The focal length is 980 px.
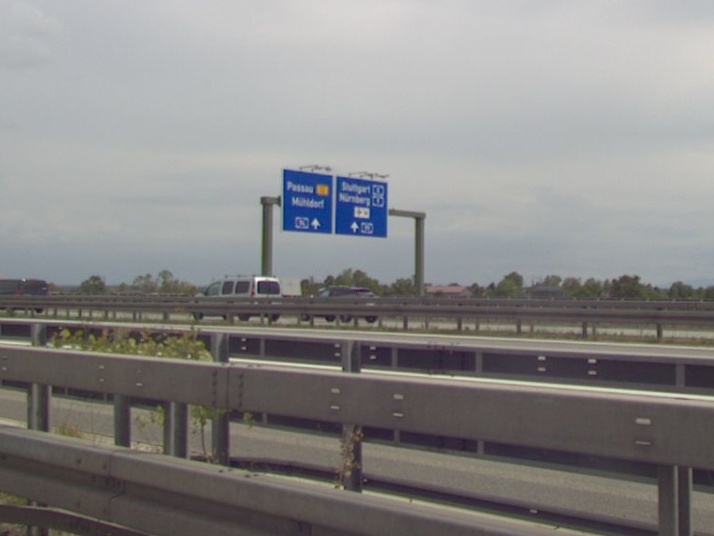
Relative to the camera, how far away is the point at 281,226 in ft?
209

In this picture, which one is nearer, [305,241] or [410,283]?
[305,241]

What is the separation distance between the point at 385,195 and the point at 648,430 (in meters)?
60.9

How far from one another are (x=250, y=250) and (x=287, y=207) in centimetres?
362

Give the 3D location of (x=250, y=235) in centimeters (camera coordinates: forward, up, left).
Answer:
(6399, 205, 671)

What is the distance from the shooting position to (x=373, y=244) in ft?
228

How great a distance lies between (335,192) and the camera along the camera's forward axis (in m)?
67.1

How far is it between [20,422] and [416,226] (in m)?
62.5

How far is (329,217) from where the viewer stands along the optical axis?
6666 centimetres

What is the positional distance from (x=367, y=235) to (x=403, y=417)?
58013 millimetres

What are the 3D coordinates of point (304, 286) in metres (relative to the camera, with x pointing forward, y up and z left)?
(38.19, -0.70, 1.99)

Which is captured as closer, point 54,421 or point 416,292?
point 54,421

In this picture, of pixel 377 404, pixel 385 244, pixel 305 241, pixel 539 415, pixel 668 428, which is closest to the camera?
pixel 668 428

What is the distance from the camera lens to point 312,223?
6547cm

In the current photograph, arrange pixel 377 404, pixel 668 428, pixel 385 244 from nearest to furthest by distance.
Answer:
pixel 668 428
pixel 377 404
pixel 385 244

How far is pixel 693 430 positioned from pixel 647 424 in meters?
0.53

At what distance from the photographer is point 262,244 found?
63.4 metres

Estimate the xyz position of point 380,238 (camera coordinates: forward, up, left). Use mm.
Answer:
(70096, 2047, -1716)

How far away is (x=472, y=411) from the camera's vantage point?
12.0 meters

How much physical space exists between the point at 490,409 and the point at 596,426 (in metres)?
1.93

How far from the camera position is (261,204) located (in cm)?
6319

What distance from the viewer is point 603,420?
10.8 m
